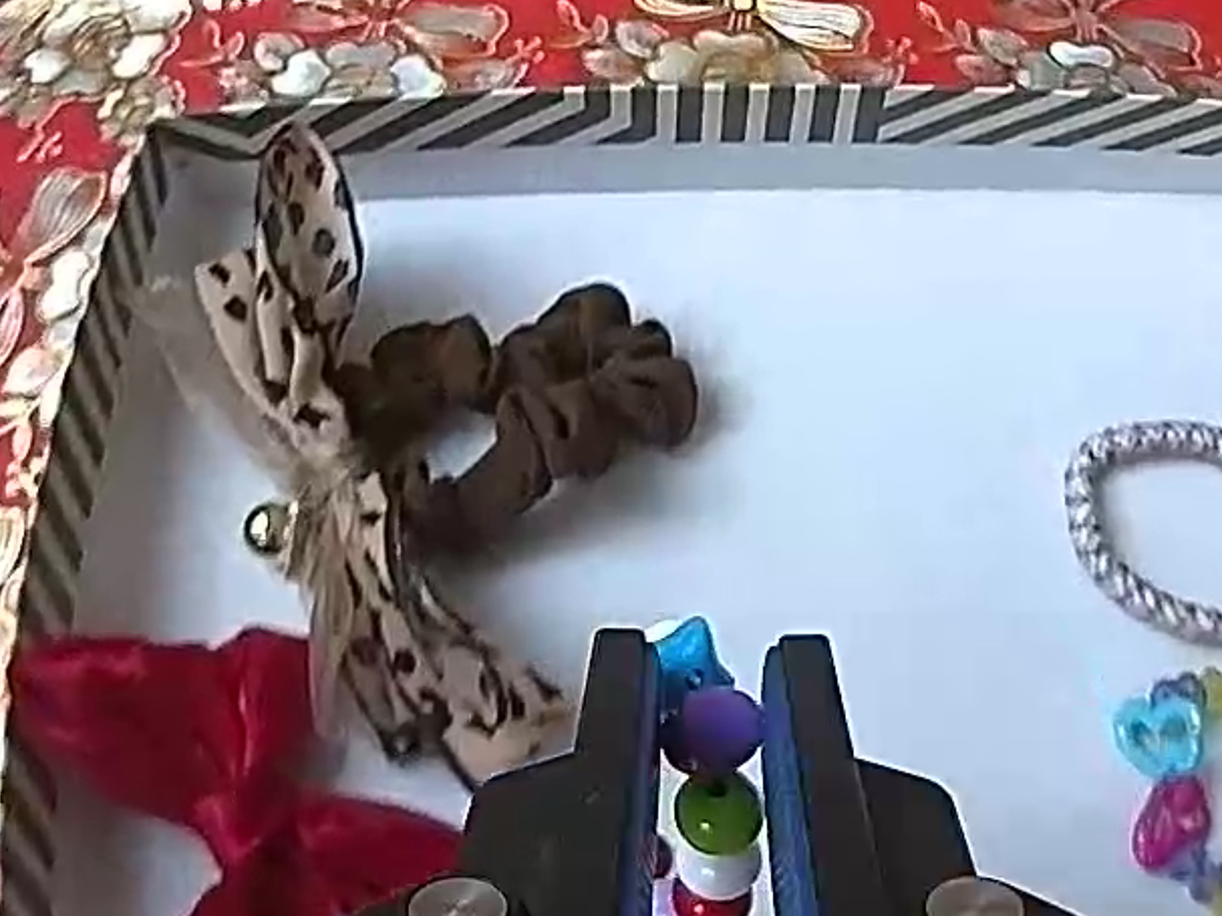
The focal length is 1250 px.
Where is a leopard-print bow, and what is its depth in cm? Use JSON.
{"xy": [431, 685], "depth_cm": 23.0}
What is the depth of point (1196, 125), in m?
0.303
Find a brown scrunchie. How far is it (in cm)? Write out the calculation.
Location: (588, 385)
Edges: (384, 466), (663, 327)
Size in pixels = √((663 - 384)² + (466 - 327)²) = 312 px
Real size ≈ 6.8 cm
Distance from the camera = focal length · real size / size in pixels = 1250 · 6.8 / 312 = 27.2 cm
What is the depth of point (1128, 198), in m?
0.323
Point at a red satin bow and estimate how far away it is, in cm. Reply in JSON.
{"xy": [174, 731], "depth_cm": 21.7}
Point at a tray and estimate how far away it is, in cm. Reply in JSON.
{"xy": [912, 294], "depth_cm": 30.4}
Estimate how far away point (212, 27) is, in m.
0.349
